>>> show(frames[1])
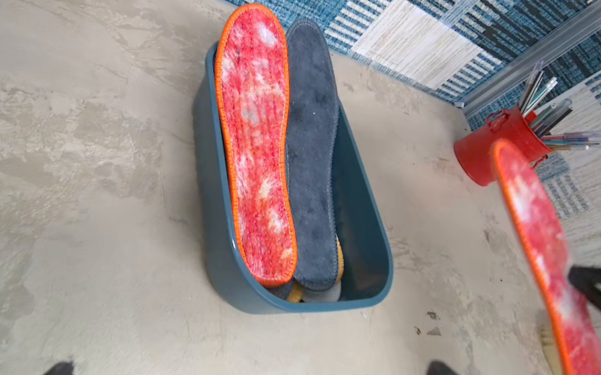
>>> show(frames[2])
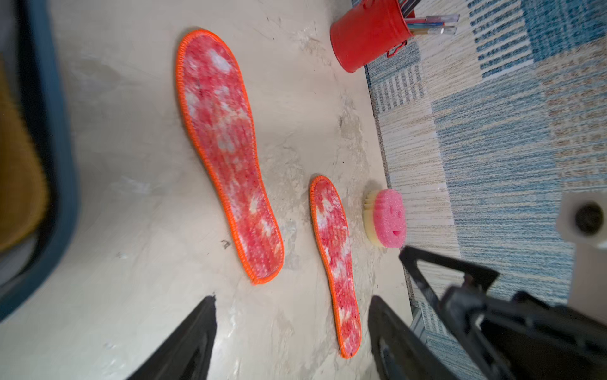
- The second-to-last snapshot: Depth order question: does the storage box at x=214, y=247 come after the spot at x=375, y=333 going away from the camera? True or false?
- False.
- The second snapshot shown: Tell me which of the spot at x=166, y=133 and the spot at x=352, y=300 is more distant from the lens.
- The spot at x=352, y=300, I'd say.
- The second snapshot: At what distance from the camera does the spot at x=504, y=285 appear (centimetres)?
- 38.6 cm, roughly.
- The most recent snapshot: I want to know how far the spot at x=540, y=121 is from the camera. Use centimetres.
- It's roughly 33.4 cm from the lens.
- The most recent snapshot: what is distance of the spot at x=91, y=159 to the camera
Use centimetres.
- Approximately 14.4 cm.
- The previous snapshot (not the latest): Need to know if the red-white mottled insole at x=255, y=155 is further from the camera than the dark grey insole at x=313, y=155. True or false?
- False.
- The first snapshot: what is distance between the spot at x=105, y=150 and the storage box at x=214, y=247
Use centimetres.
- Approximately 11.7 cm.
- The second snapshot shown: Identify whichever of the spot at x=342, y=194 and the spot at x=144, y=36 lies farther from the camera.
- The spot at x=342, y=194 is farther.
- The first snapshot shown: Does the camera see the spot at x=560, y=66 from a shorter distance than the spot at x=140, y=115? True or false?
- False.
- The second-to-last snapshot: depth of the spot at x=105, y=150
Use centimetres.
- Around 26.7 cm.
